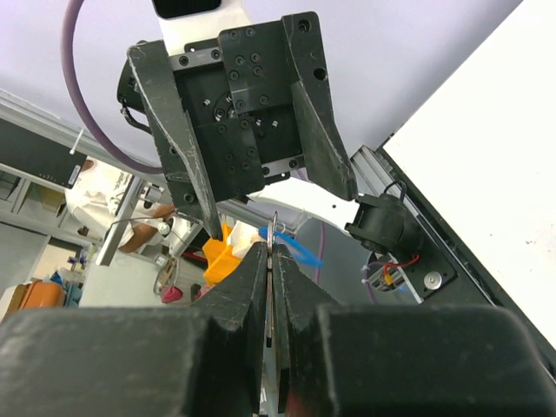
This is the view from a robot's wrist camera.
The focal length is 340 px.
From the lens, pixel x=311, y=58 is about 19.8 cm away.
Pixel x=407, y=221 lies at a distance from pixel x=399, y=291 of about 13.0 cm.
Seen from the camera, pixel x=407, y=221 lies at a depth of 54.5 cm.
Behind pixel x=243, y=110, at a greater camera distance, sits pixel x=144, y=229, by 134.1 cm.
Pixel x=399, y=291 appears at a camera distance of 59.0 cm.
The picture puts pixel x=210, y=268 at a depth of 102.7 cm.
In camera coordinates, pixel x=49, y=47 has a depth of 55.6 cm.
